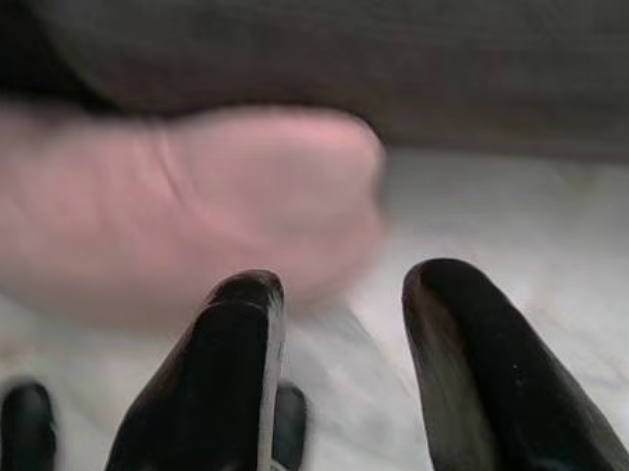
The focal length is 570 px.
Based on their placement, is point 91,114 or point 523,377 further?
point 91,114

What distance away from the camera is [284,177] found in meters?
0.36

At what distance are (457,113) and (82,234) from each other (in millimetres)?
265

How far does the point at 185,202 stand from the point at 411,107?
157 mm

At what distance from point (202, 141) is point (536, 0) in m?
0.20

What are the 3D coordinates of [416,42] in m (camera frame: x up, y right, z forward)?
(0.096, 0.050, 0.281)

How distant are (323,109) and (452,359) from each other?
278 mm

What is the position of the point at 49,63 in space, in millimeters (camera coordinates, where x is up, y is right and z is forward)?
(98, -151, 316)

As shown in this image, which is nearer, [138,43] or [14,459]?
[138,43]

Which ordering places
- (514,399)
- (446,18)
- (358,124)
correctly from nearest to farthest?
(514,399)
(446,18)
(358,124)

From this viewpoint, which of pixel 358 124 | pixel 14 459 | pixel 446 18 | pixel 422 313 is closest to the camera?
pixel 422 313

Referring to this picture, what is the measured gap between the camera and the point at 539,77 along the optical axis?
0.29 metres

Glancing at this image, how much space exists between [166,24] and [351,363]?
18.01 inches

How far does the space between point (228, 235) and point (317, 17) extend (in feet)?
0.56

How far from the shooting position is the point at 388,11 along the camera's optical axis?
0.27m

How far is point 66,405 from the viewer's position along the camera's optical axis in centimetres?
66.8

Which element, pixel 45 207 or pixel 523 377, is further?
pixel 45 207

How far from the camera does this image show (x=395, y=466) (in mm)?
632

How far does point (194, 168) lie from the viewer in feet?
1.19

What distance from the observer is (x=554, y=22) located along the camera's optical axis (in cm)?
26.6

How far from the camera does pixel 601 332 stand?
638mm

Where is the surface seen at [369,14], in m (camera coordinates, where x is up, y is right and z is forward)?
(0.106, 0.026, 0.270)

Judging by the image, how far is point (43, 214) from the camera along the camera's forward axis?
39.4cm
